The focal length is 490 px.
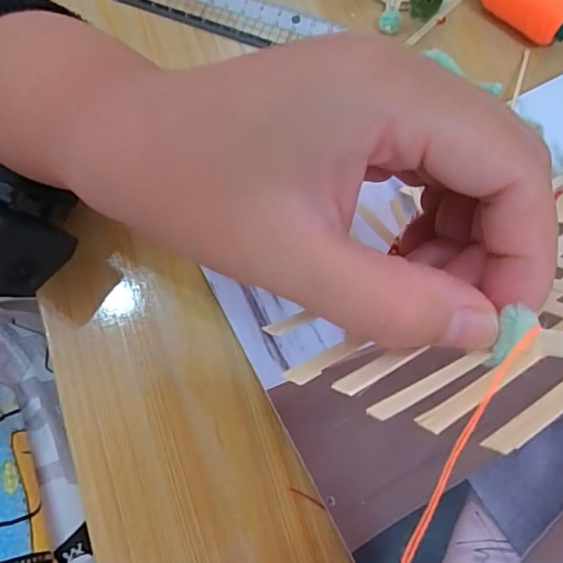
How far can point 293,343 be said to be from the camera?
22.0 cm

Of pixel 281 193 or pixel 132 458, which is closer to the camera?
pixel 281 193

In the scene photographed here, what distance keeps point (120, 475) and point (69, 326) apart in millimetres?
71

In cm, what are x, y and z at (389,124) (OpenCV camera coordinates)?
(2.3, -3.4, 10.4)

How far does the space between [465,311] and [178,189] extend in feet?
0.246

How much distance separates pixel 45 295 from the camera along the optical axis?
0.772 feet

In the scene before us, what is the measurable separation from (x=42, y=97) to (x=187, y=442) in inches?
5.77

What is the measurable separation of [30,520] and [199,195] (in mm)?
152

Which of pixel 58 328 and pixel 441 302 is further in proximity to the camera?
pixel 58 328

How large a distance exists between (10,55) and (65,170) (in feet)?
0.159

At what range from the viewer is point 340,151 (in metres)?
0.109

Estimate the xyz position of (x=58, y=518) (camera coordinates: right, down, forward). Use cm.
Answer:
(-9.7, 10.3, 21.9)

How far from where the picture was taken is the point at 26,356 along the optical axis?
0.827 feet

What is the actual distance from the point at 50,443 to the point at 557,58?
0.327 meters

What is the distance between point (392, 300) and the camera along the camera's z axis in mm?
111

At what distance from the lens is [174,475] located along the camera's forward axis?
215 mm

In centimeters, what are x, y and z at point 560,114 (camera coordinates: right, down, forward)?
(14.3, -8.6, 24.5)

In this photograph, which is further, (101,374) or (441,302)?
(101,374)

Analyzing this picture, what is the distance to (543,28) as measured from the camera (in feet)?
0.815

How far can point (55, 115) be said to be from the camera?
0.486 feet

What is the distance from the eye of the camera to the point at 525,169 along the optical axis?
0.104m
